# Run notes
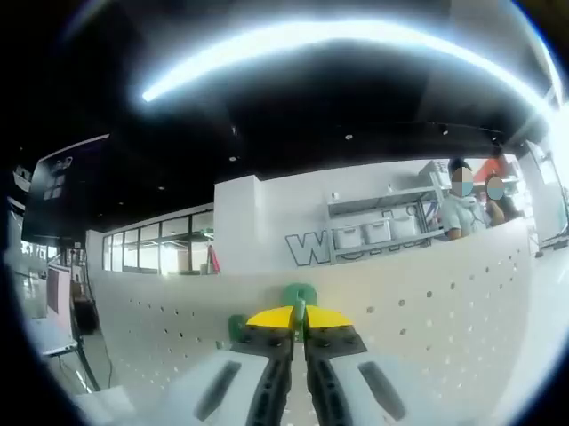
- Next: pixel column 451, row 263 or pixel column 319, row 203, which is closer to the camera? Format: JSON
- {"result": "pixel column 451, row 263"}
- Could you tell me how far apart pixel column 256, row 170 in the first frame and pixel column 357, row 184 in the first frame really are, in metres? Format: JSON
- {"result_m": 1.57}
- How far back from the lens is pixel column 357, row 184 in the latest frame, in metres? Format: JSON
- {"result_m": 2.73}
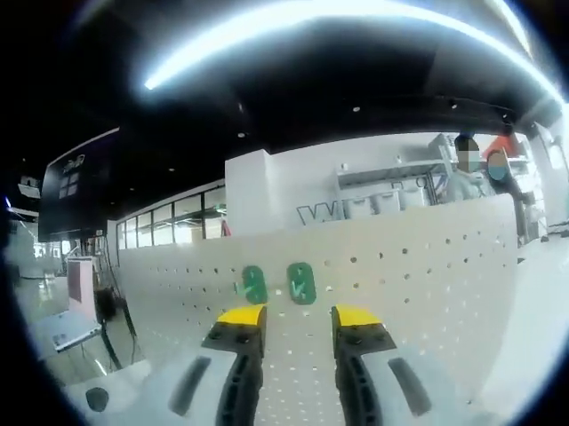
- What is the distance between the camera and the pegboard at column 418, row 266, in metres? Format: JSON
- {"result_m": 0.15}
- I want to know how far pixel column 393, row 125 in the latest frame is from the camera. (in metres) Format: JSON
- {"result_m": 2.41}
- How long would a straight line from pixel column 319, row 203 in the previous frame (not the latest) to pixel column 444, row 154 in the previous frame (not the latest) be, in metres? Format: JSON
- {"result_m": 2.55}
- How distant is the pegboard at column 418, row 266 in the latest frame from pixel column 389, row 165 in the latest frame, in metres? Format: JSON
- {"result_m": 2.14}
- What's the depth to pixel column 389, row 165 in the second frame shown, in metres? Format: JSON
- {"result_m": 1.94}
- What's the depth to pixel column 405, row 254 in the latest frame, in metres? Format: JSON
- {"result_m": 0.16}
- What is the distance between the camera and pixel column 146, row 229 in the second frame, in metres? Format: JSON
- {"result_m": 4.23}
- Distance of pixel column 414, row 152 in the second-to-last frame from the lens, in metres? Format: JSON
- {"result_m": 2.58}
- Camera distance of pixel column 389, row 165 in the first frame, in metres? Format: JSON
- {"result_m": 2.71}
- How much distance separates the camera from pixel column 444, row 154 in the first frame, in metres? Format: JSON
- {"result_m": 2.52}
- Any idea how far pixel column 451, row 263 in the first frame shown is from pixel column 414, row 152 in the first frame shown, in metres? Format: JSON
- {"result_m": 3.27}
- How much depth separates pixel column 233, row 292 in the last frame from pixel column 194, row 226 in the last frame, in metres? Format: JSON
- {"result_m": 3.61}
